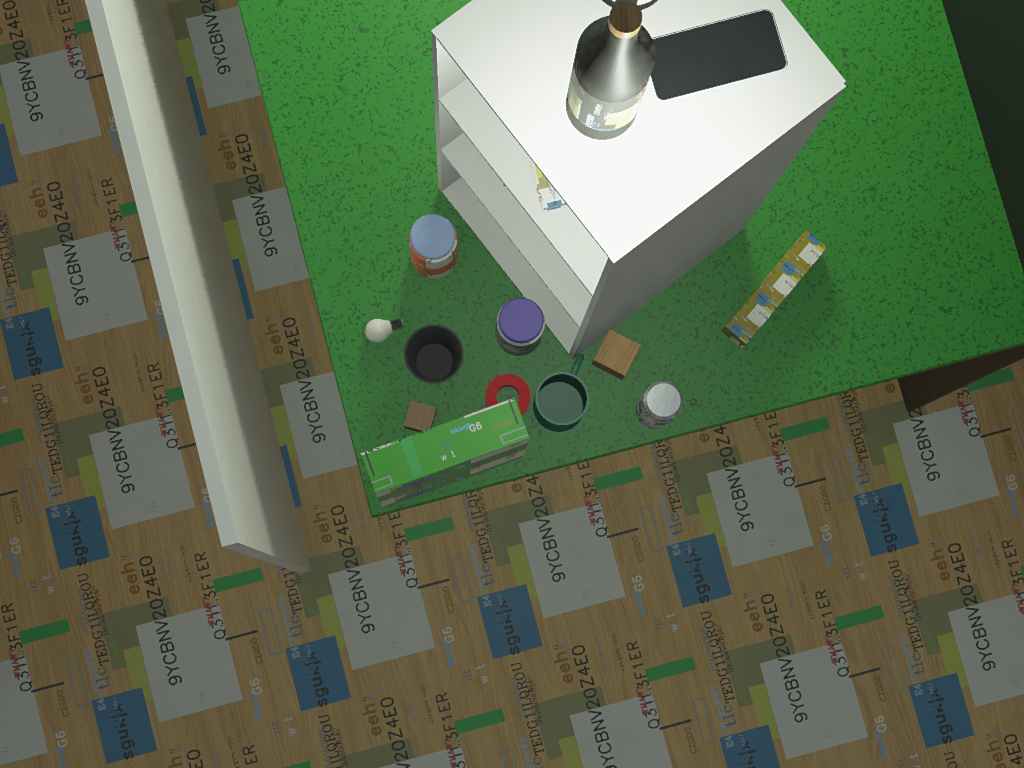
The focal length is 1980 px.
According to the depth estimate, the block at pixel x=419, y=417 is 9.0 ft from the camera.
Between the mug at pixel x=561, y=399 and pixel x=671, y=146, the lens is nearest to pixel x=671, y=146.
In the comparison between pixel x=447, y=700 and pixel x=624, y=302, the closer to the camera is pixel x=624, y=302.
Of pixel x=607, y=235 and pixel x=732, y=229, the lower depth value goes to pixel x=607, y=235.
